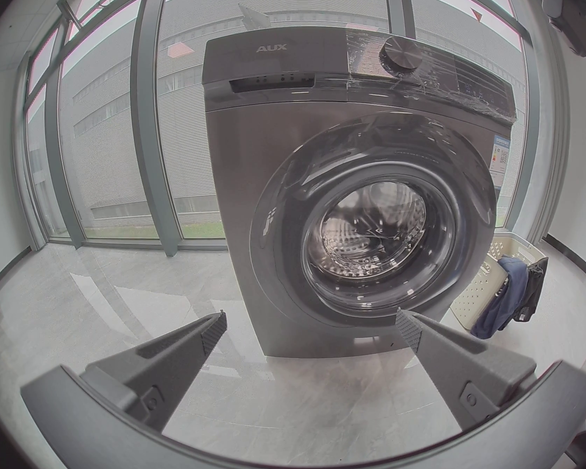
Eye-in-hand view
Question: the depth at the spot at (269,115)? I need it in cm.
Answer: 22.7 cm

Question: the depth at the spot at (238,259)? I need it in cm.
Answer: 36.0 cm

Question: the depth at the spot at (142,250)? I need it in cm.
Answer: 123.5 cm

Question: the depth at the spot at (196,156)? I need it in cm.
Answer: 97.8 cm

